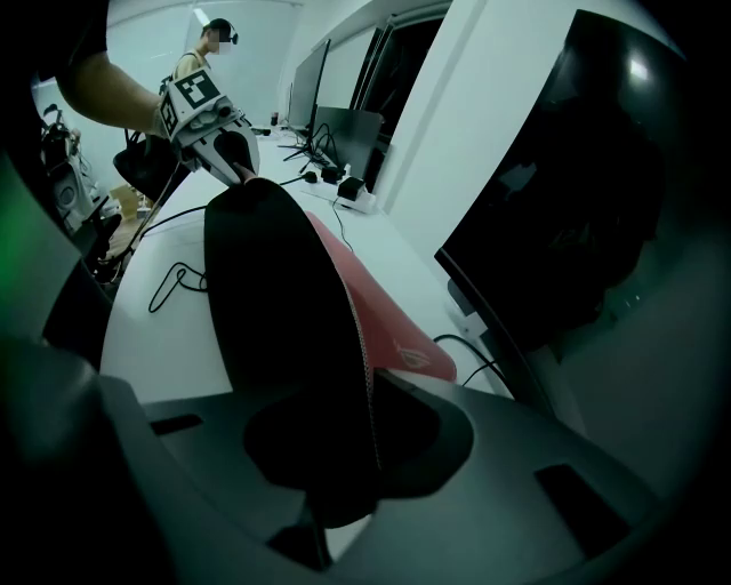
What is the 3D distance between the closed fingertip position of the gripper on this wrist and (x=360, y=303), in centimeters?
15.8

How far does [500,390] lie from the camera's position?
22.1 cm

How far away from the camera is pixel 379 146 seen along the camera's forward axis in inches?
19.73

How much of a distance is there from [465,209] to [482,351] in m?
0.314

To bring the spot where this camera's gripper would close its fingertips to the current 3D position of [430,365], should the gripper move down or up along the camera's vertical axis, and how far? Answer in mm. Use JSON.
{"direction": "down", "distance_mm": 55}

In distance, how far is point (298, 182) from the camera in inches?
19.04

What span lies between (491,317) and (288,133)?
1784 mm

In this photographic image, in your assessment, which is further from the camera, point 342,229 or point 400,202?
point 400,202

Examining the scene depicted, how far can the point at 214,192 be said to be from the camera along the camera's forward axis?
34.2 centimetres

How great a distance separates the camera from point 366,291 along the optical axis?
0.279 metres

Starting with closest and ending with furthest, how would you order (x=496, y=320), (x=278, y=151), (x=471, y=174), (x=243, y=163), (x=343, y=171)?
(x=496, y=320)
(x=243, y=163)
(x=471, y=174)
(x=343, y=171)
(x=278, y=151)

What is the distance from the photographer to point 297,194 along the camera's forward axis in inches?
16.99

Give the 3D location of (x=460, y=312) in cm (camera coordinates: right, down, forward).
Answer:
(19.5, 5.2, 31.8)

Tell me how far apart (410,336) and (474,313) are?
0.430 feet

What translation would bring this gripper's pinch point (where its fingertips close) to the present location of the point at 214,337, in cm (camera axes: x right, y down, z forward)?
(-17.7, 1.0, 6.1)

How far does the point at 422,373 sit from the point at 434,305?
0.468 feet

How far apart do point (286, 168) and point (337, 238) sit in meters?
0.460

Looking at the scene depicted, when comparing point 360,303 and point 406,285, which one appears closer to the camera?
point 360,303

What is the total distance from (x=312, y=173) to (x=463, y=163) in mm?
392

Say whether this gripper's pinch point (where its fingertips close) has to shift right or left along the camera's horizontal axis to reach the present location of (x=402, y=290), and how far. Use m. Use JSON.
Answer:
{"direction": "right", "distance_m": 0.078}

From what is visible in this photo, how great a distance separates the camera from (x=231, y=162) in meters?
0.182

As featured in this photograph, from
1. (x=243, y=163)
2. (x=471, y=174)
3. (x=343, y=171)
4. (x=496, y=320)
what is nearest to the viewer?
(x=496, y=320)

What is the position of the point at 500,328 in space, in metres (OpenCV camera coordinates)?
(0.145, 0.044, 0.152)

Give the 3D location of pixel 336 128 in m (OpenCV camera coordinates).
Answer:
(-0.120, -0.692, 0.591)

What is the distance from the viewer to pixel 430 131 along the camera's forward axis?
36.8cm

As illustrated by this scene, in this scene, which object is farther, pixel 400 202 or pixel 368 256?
pixel 400 202

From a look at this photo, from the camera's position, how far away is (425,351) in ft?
0.764
